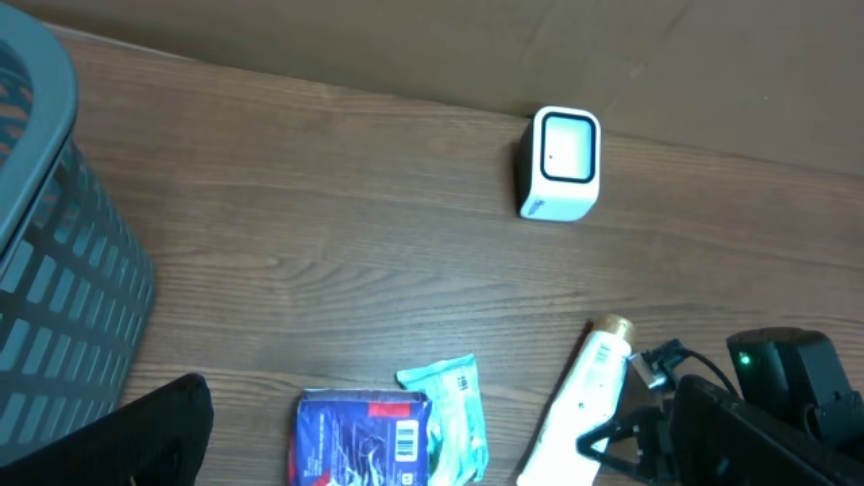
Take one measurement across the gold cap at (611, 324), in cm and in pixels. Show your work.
Actual size ≈ 4.5 cm
Endpoints: (598, 319), (635, 335)
Apparent size = √((635 − 598)² + (335 − 319)²) = 40 px
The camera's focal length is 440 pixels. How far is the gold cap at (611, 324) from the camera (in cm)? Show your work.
Distance from the camera = focal length × actual size / apparent size = 440 × 4.5 / 40 = 49.5 cm
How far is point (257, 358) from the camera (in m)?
0.446
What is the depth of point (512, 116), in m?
0.634
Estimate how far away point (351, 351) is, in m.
0.468
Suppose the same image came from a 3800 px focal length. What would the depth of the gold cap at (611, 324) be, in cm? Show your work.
Distance from the camera = focal length × actual size / apparent size = 3800 × 4.5 / 40 = 427.5 cm
